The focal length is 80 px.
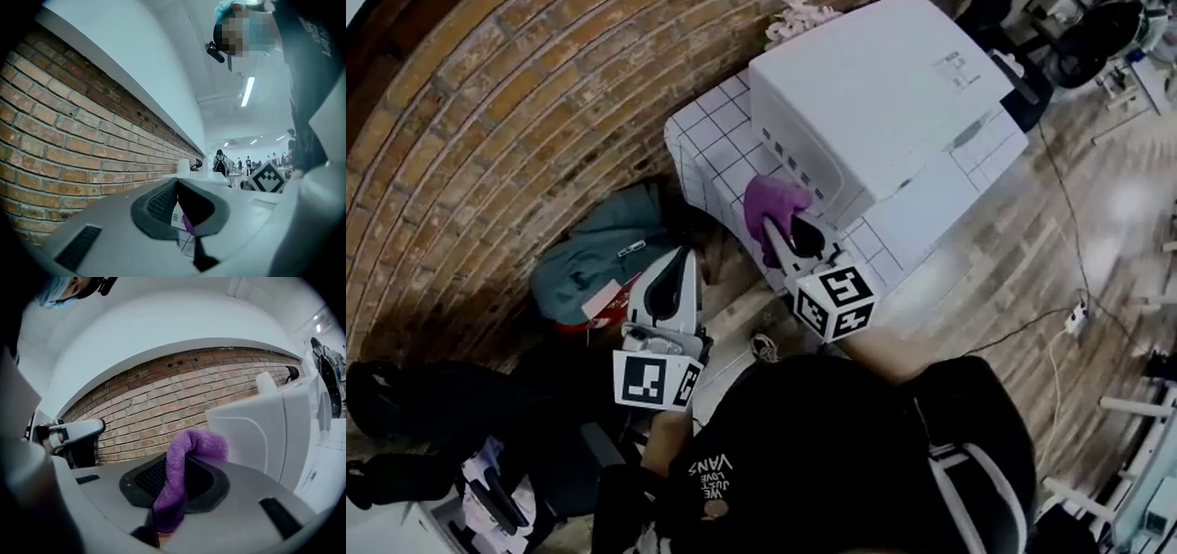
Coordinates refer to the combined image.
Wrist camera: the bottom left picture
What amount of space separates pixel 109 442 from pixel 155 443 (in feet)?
1.29

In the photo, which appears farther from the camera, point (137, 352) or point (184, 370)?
point (184, 370)

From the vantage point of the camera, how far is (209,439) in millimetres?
97

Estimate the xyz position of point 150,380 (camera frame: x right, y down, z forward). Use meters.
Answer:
(-0.172, -0.222, 0.534)

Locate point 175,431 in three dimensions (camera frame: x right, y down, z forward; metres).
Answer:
(-0.002, 0.116, 0.505)

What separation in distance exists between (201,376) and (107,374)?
0.66 meters

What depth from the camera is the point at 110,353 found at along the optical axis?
412 mm

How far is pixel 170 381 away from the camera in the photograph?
20.78 inches

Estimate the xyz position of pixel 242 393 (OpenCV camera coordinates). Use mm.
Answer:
(498, -136, 497)

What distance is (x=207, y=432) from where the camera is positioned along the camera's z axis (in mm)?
102

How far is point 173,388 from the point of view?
20.59 inches

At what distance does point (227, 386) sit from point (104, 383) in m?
0.99

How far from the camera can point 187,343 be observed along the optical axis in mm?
419

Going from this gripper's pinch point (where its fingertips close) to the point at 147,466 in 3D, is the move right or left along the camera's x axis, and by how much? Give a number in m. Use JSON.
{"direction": "left", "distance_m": 0.018}

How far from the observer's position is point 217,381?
513 millimetres

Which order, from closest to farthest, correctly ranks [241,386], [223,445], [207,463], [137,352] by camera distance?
1. [207,463]
2. [223,445]
3. [137,352]
4. [241,386]

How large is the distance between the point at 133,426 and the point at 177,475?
0.53m

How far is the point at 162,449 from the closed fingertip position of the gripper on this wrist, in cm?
44.1

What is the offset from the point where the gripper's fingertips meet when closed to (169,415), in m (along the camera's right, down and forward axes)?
(-0.033, -0.033, 0.405)

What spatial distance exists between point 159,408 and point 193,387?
25.7 centimetres

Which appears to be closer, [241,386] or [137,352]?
[137,352]

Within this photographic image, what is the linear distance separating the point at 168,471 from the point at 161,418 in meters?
0.44

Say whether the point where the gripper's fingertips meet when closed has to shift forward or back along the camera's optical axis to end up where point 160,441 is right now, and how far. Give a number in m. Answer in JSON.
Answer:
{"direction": "forward", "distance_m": 0.397}

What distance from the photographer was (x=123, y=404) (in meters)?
0.53

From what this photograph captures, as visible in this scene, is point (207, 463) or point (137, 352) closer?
point (207, 463)

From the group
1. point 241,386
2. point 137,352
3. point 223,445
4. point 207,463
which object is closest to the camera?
point 207,463

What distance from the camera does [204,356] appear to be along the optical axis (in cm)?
52.7
